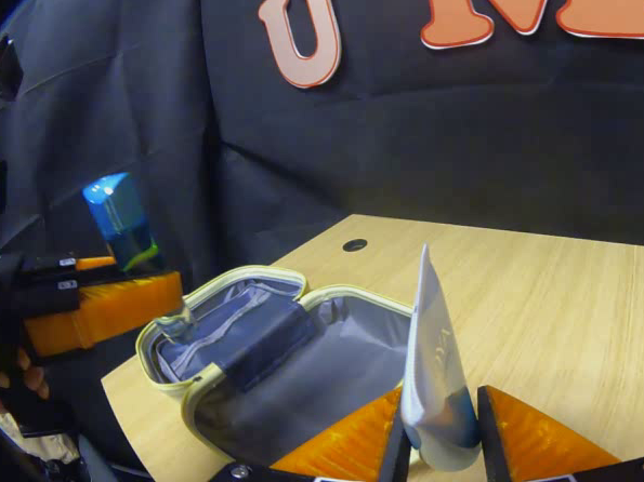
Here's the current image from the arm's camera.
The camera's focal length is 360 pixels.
More than 20 centimetres between the camera and the open suitcase @ (250,349)? Reply YES or NO.
YES

Please tell me the depth of the spot at pixel (588,41) as seen from the camera.
approx. 27.1 centimetres

Depth reading at the spot at pixel (616,198)?
approx. 37.6 centimetres

